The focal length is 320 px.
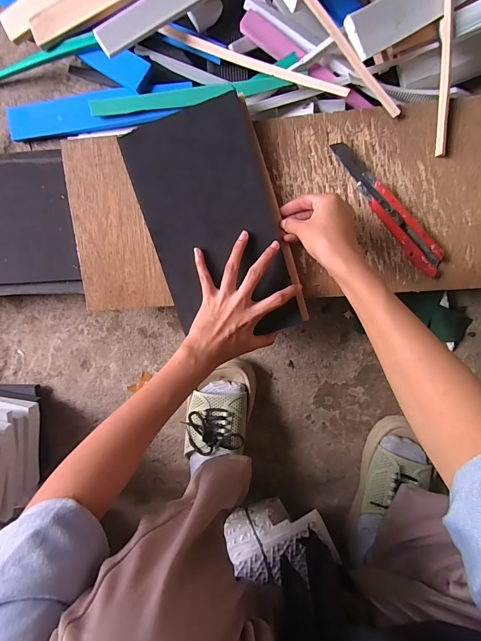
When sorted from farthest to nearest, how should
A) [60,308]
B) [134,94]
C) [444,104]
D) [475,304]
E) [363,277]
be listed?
1. [60,308]
2. [475,304]
3. [134,94]
4. [444,104]
5. [363,277]

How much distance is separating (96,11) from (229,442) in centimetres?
59.3

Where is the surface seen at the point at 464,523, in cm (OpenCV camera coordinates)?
(14.5, 13.2, 20.9)

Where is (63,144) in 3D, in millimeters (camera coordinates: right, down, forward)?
(-230, -229, 420)

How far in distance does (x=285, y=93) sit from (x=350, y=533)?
2.148 ft

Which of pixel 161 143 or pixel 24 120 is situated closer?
pixel 161 143

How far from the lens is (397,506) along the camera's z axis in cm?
42.5

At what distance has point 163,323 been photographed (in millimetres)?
519

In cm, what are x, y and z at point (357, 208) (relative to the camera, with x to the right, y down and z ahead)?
(14.8, -14.2, 41.0)

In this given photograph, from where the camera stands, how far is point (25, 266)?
0.465m

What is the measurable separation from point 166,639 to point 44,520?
14.8 centimetres

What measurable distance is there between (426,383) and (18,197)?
0.535 m

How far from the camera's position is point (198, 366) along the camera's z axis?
36.7 centimetres

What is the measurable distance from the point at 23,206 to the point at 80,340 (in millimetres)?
213

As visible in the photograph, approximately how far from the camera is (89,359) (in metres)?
0.539

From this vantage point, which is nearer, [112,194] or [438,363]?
[438,363]

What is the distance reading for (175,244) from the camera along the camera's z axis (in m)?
0.404

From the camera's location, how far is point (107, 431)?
1.022ft

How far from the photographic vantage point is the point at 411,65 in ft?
1.315

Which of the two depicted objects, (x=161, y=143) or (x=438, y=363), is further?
(x=161, y=143)

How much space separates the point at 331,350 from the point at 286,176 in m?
0.266

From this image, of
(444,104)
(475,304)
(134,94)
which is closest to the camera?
(444,104)

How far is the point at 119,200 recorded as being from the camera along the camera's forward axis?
1.410ft
